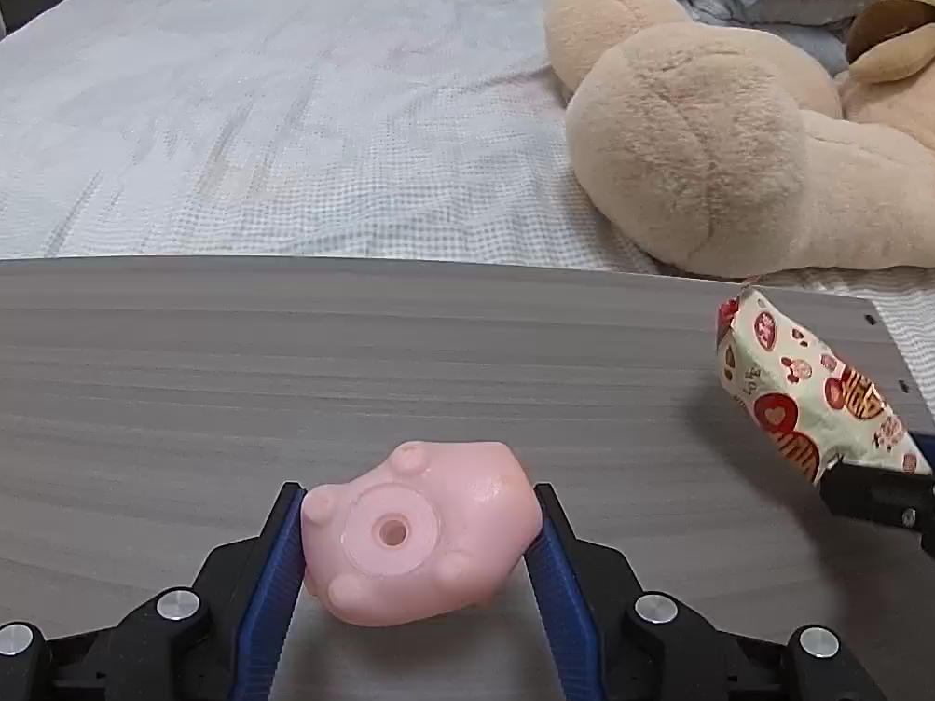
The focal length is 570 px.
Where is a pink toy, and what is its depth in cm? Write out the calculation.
Pixel: (429, 530)
Endpoints: (306, 560), (535, 497)
Apparent span = √((535 - 306)² + (560 - 497)²) = 238 px
Actual span ≈ 4.4 cm
Distance from the camera = focal length × actual span / apparent span = 570 × 4.4 / 238 = 10.5 cm
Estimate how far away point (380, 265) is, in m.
0.25
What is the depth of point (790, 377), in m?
0.16
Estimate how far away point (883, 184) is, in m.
0.37
